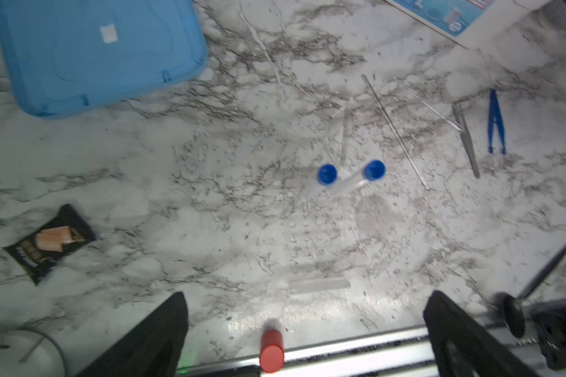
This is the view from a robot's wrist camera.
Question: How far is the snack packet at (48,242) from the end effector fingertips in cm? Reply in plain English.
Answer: Distance from the fingertips to the snack packet at (48,242): 34.7 cm.

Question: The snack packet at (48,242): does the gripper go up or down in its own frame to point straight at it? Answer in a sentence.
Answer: Go down.

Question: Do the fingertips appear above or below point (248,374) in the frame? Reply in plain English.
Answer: In the frame, the fingertips are above point (248,374).

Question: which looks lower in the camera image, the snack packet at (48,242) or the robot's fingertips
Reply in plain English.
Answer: The robot's fingertips are lower in the camera image.

